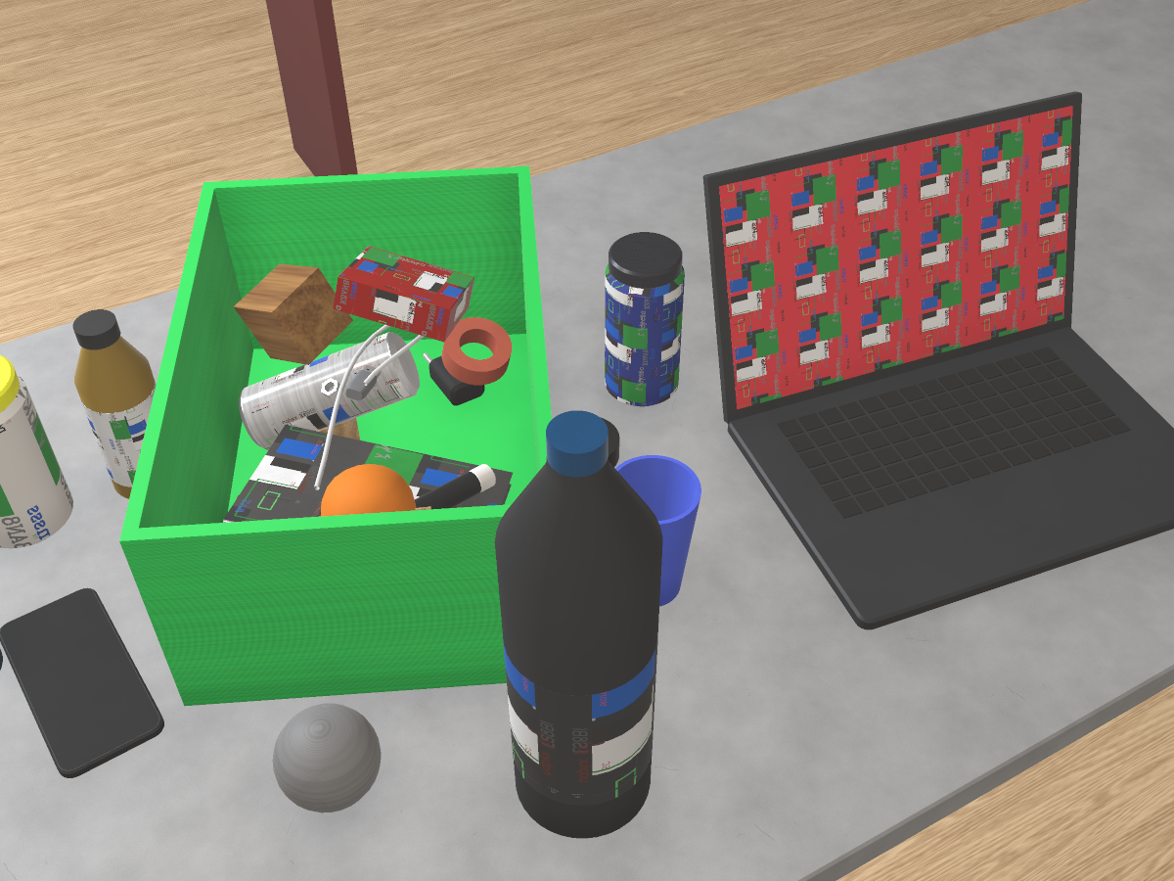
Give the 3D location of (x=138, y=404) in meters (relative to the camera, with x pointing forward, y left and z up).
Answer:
(0.959, 0.332, 0.026)

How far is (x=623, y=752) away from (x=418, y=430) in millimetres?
401

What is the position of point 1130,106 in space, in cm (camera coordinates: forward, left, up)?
(143.4, -60.1, 37.0)

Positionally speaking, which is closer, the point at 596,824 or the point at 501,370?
the point at 596,824

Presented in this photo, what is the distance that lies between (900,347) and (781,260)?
14.7 centimetres

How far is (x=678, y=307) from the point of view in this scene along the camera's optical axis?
1.03m

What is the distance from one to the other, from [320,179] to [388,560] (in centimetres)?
38.2

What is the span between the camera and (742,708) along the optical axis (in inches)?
34.55

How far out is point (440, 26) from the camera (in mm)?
2992

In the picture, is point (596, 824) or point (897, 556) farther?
point (897, 556)

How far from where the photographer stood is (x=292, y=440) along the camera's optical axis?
38.64 inches

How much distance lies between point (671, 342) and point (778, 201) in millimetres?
140

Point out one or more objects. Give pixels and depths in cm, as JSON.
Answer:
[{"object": "can", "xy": [307, 399], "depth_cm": 99.4}, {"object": "jar", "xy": [643, 318], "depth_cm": 101.8}]

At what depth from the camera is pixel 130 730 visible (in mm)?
859

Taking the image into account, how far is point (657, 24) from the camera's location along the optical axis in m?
2.99

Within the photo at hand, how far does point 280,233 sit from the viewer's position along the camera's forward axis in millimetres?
1062

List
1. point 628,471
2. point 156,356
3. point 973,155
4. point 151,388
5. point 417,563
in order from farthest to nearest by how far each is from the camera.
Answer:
point 156,356, point 973,155, point 151,388, point 628,471, point 417,563

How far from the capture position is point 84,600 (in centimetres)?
93.7
